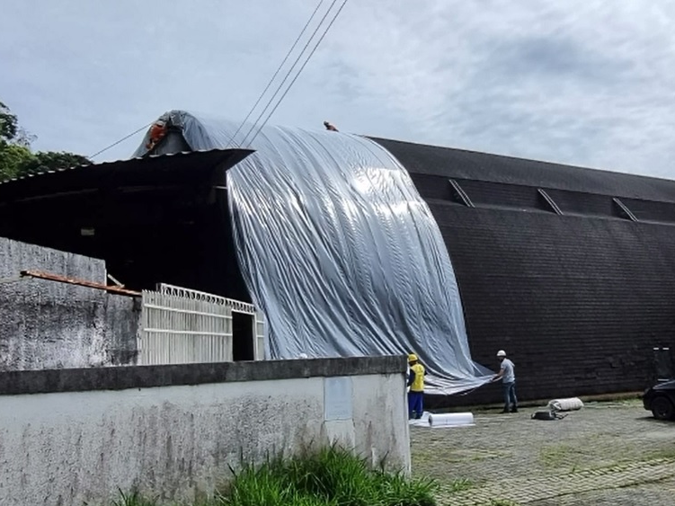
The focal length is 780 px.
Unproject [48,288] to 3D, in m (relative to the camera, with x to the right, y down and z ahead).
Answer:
(-3.20, 0.40, 8.86)

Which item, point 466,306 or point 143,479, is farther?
point 466,306

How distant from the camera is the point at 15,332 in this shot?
8422mm

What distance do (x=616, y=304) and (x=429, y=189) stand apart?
19.6 feet

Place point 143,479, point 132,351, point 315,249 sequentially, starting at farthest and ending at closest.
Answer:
point 315,249 > point 132,351 > point 143,479

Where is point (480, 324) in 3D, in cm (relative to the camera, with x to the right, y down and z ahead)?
(324, 163, 1754)

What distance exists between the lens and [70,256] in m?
9.95

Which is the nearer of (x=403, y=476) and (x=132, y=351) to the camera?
(x=403, y=476)

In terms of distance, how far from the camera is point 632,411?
16.1 meters

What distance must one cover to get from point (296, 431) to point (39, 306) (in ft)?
12.6

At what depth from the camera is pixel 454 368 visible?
641 inches

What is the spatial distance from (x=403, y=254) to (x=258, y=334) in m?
4.30

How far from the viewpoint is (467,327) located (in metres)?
17.2

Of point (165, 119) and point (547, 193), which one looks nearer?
point (165, 119)

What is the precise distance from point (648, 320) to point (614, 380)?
2.47 metres

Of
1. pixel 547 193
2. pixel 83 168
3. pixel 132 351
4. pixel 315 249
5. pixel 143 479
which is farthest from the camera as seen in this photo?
pixel 547 193

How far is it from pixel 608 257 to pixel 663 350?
295cm

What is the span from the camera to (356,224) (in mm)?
16486

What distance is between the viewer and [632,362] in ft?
66.7

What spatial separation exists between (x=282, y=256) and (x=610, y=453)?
7.27m

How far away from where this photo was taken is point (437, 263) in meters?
17.2

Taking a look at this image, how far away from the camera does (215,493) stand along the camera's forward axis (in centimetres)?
573

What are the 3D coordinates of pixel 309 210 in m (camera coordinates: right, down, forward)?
(-0.57, -0.87, 16.15)
